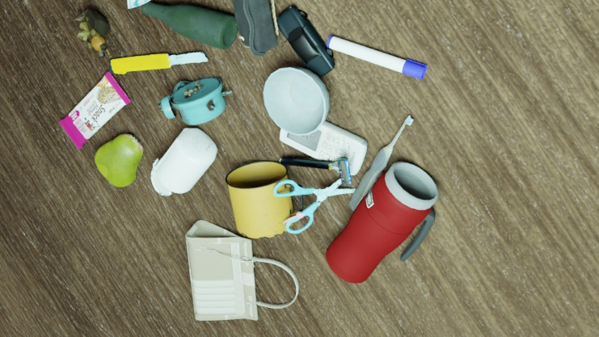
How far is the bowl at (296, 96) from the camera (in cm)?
109.9
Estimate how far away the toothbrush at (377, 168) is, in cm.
109.7
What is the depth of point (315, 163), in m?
1.12
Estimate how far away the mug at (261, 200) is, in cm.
118.9
